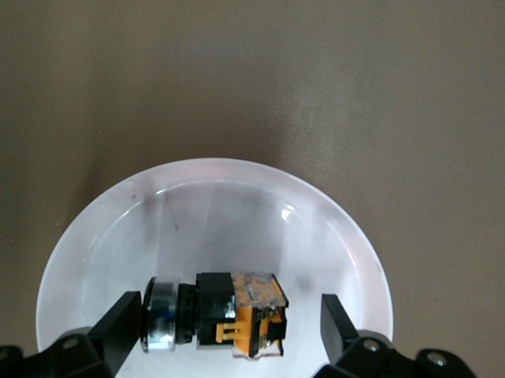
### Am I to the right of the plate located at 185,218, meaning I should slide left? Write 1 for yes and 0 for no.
1

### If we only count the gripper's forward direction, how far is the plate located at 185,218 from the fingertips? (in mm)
7mm or so.

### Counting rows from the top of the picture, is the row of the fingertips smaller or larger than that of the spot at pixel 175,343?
The row number is smaller for the fingertips.

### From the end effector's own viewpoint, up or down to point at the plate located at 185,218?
Up.

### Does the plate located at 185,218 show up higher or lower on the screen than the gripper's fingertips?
In the 2D image, the plate located at 185,218 appears higher than the gripper's fingertips.

